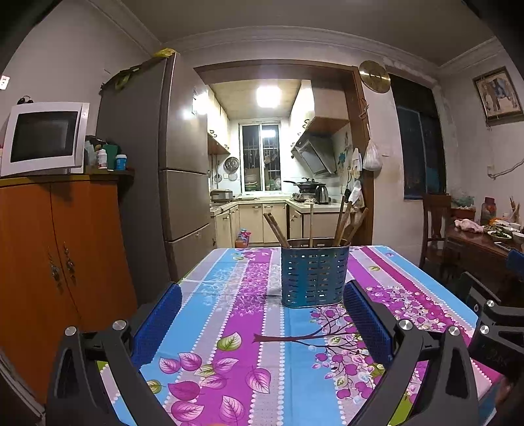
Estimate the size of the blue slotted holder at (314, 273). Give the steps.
Real size ≈ 15.8 cm
Opposite edges: (314, 238), (315, 306)
Size in the image = √((315 − 314)² + (306 − 238)²) = 68 px
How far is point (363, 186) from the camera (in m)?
1.572
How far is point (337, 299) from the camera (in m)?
0.421
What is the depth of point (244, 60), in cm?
133.7
